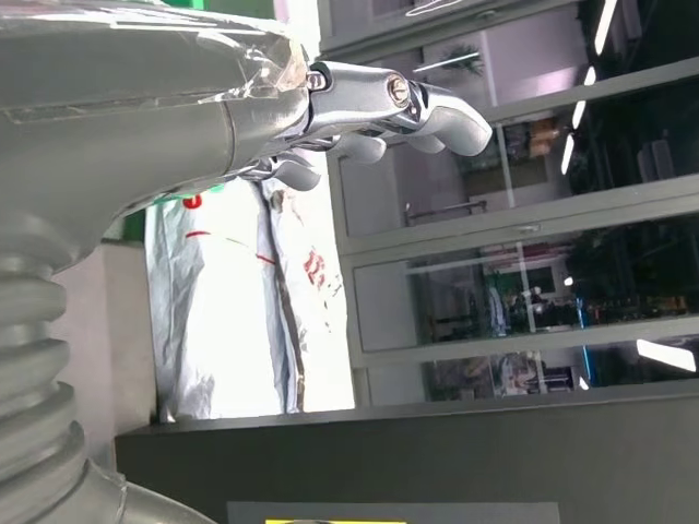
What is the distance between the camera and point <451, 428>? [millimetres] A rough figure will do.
about 262mm
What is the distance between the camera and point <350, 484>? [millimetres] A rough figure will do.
about 283mm
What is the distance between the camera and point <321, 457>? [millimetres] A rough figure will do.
about 291mm
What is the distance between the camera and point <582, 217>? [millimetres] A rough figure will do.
about 2182mm
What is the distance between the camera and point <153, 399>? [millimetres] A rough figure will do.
about 397mm
